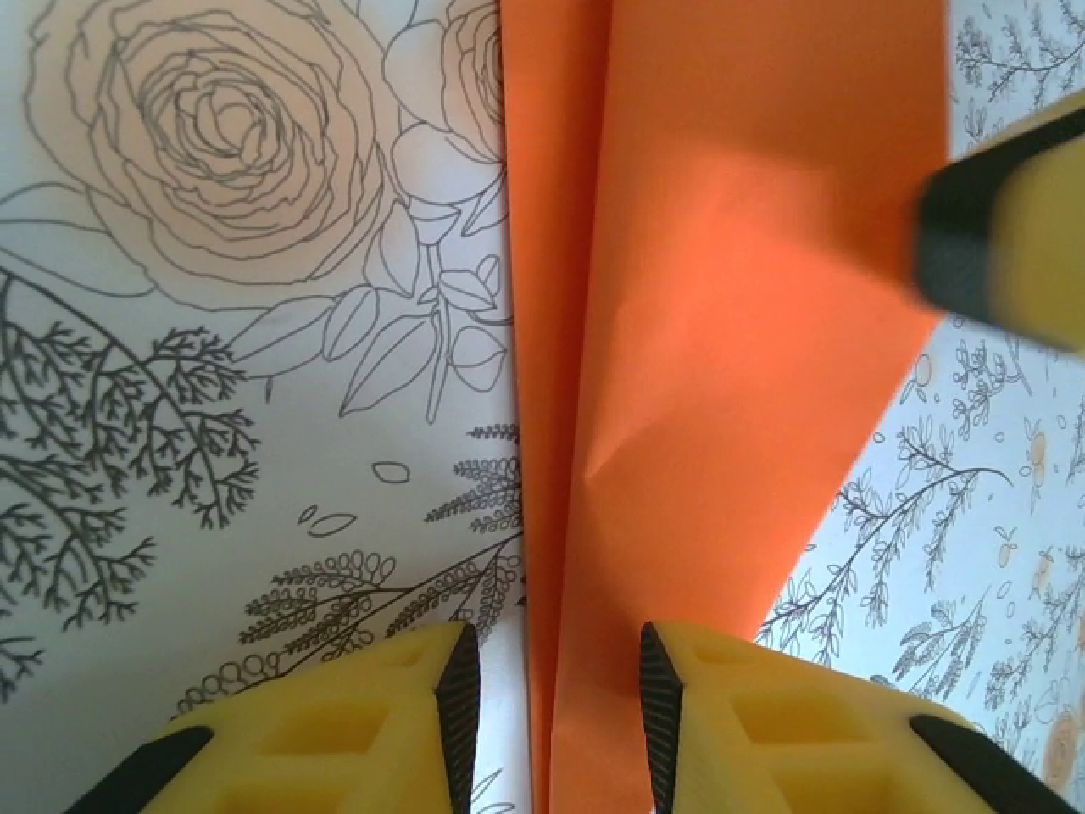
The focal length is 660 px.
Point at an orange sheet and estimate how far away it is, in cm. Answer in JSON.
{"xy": [773, 128], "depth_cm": 8.9}
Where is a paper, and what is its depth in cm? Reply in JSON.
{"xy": [261, 436], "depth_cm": 8.0}
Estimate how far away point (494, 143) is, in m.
0.096
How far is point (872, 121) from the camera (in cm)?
8.9
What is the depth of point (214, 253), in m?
0.076
